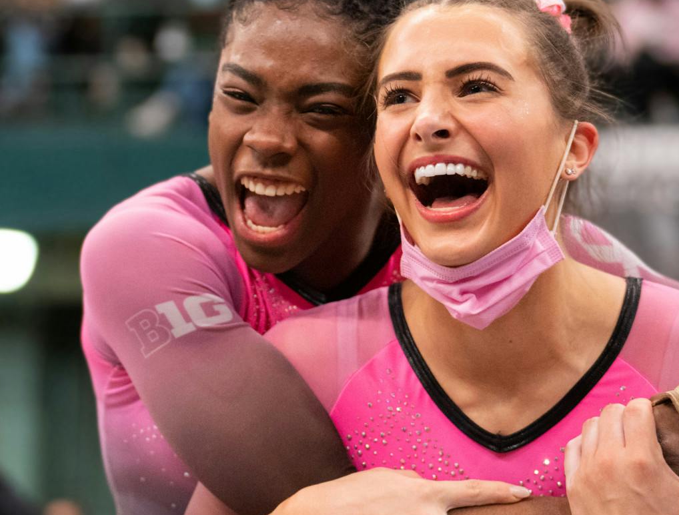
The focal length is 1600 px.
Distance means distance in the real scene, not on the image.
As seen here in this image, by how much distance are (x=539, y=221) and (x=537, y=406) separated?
0.28 m

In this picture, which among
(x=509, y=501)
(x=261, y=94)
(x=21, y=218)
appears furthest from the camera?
(x=21, y=218)

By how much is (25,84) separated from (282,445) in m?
10.1

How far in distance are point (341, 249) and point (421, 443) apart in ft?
1.58

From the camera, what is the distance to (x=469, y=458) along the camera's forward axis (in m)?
2.46

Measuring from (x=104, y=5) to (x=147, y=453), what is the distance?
392 inches

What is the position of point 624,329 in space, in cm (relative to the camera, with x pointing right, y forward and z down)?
(44, 249, 11)

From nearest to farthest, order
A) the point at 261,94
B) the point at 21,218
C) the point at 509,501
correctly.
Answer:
the point at 509,501
the point at 261,94
the point at 21,218

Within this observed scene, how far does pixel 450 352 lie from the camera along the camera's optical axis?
8.30 feet

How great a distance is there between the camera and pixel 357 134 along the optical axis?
8.90ft

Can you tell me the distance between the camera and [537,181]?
2.46m

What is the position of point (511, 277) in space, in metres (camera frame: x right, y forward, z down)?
(0.26, 2.45, 0.03)

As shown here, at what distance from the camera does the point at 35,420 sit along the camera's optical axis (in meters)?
13.8

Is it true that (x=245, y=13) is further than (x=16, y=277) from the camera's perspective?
No

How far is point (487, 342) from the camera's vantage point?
2.50m

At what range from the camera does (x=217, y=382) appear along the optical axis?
8.08 feet

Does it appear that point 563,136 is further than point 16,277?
No

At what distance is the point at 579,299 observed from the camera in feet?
8.26

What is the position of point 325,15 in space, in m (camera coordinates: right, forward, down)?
(-0.02, 2.71, -0.41)

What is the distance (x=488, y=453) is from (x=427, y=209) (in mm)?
383

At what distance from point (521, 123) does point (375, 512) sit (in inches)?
24.7

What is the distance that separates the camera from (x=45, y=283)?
13.5 metres
